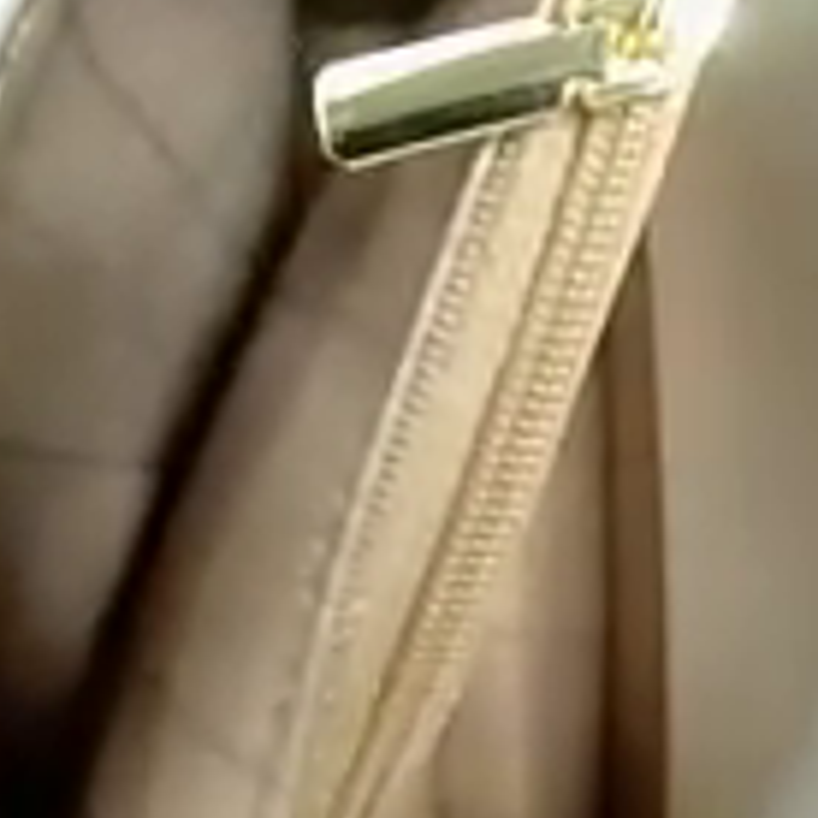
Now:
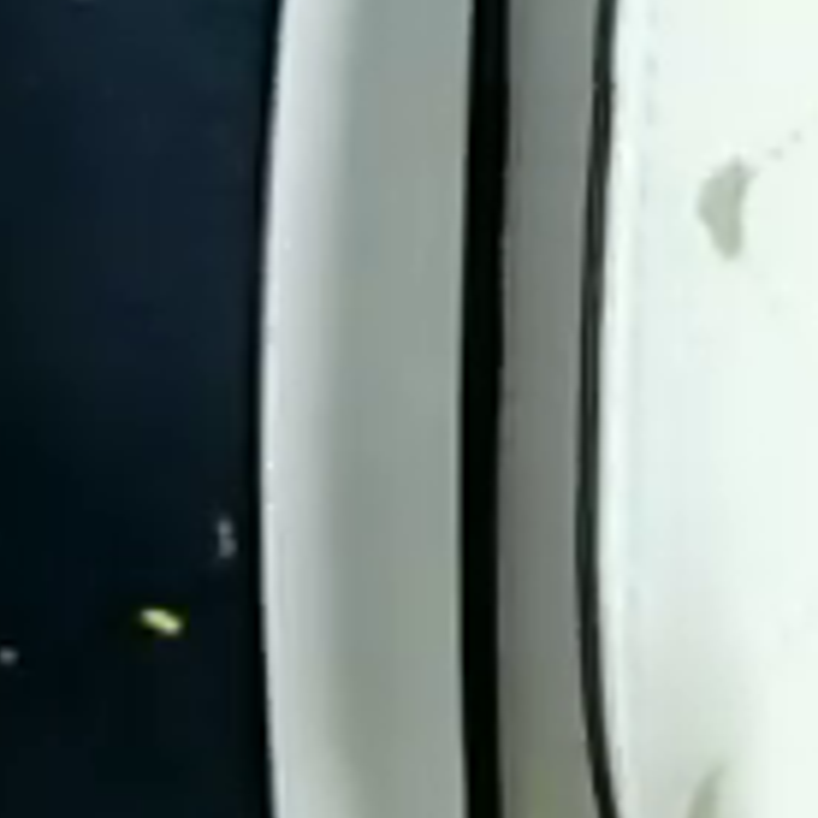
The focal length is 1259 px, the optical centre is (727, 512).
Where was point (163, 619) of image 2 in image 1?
out of view
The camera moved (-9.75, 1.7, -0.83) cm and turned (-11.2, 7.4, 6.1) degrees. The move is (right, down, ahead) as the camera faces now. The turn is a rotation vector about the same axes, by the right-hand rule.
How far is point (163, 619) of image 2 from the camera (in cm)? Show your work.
Match in image 1: out of view, so can't triangulate
Depth: about 11.2 cm
